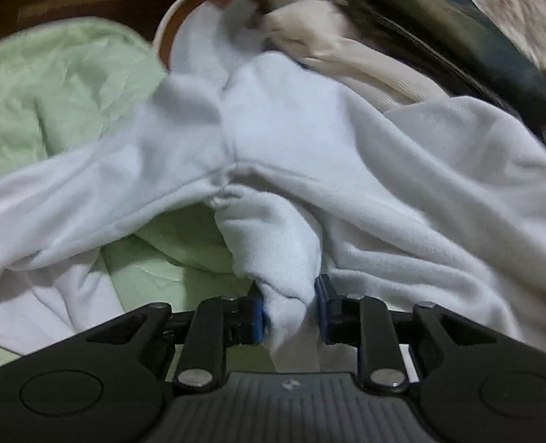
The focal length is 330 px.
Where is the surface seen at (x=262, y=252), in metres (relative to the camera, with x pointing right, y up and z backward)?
(-0.004, -0.013, -0.132)

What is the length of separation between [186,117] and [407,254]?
0.129m

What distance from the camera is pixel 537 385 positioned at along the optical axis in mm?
46

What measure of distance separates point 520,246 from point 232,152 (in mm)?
150

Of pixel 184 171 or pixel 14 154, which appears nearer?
pixel 184 171

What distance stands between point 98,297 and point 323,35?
0.267 meters

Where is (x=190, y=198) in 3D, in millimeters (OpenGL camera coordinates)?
(-40, 11, -154)

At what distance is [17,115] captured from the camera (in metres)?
0.217

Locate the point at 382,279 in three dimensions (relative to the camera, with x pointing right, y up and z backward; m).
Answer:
(0.049, -0.026, -0.140)

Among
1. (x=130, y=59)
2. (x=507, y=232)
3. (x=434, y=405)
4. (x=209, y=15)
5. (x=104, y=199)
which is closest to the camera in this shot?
(x=434, y=405)

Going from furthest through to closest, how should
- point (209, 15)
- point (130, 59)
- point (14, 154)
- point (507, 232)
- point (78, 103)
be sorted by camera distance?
point (209, 15) > point (130, 59) > point (78, 103) > point (14, 154) > point (507, 232)

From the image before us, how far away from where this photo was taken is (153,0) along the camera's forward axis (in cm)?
32.8

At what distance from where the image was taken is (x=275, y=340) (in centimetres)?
11.6

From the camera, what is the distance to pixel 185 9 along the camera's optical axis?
1.102 ft

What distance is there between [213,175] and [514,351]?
0.452 feet

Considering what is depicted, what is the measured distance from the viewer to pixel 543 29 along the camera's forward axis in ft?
1.240

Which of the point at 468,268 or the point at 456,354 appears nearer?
the point at 456,354

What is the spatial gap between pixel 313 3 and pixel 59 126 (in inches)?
10.09

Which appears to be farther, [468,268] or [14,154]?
[14,154]

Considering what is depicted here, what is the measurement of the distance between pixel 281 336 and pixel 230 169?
79mm

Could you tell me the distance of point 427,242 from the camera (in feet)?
0.447

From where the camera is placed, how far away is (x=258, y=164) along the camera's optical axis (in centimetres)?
15.2

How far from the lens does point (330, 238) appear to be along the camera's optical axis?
0.501 feet
